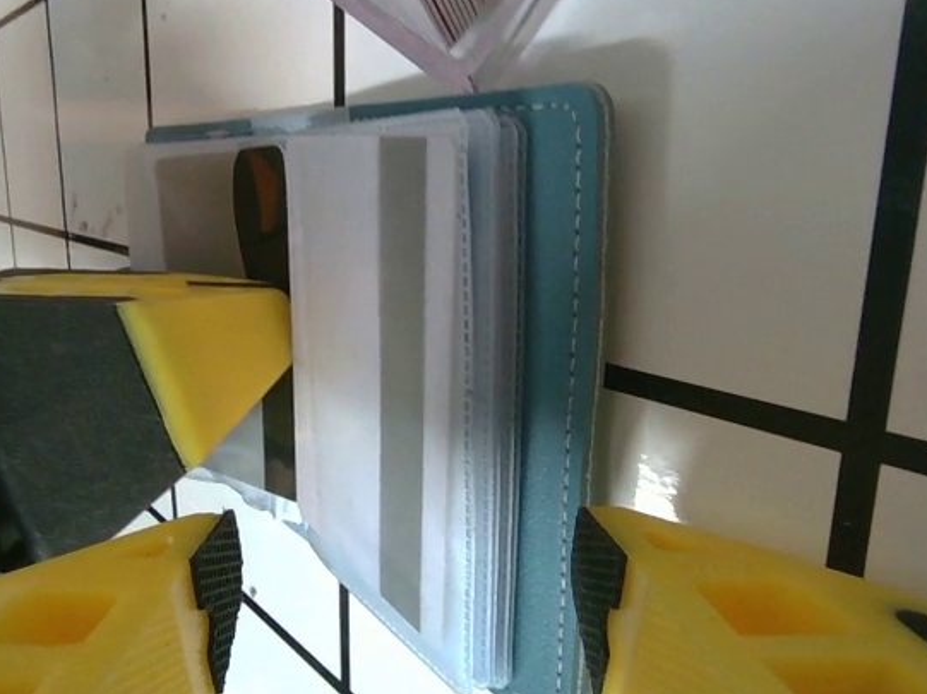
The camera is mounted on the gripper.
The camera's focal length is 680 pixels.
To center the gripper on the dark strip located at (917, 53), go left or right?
Right.
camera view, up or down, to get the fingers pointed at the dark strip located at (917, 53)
Up.
